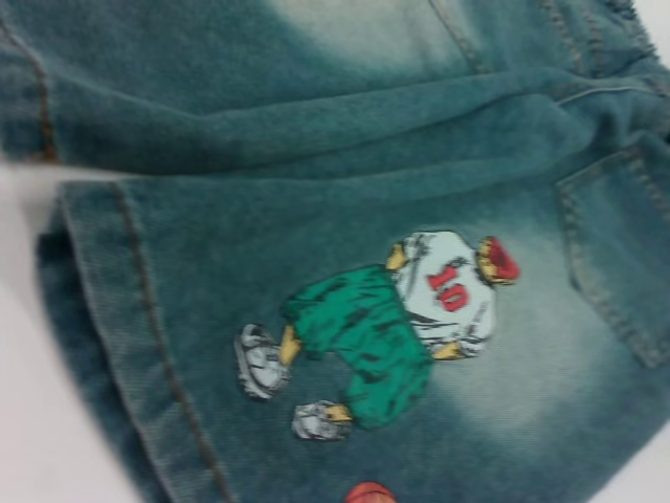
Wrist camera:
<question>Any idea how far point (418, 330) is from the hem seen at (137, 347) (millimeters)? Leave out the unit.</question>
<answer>119</answer>
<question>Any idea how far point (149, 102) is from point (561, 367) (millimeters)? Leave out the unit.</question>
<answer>220</answer>
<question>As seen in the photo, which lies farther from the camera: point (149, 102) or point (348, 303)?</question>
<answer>point (348, 303)</answer>
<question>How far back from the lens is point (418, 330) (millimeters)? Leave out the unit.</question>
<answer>261</answer>
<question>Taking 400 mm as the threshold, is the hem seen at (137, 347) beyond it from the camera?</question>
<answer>Nope</answer>
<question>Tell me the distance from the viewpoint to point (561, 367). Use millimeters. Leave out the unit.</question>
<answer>305</answer>
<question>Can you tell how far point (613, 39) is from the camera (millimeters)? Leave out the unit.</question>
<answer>474</answer>
